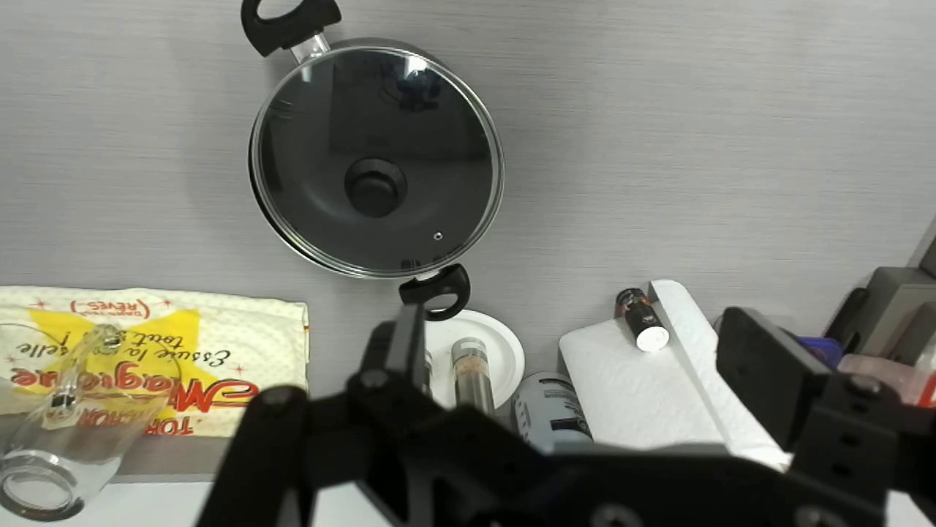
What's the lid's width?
0.241 m
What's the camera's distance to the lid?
0.559 m
